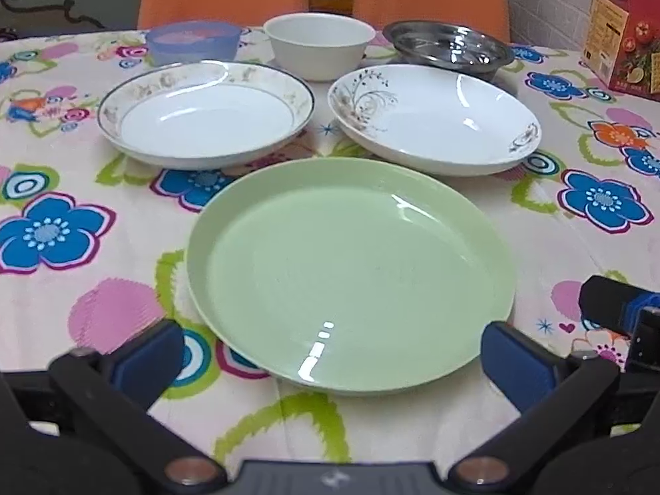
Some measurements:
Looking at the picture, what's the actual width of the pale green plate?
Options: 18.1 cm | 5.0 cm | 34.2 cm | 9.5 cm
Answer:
18.1 cm
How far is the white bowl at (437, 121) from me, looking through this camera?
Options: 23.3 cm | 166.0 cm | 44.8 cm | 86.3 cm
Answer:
44.8 cm
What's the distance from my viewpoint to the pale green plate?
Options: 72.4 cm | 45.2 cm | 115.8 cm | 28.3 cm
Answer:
28.3 cm
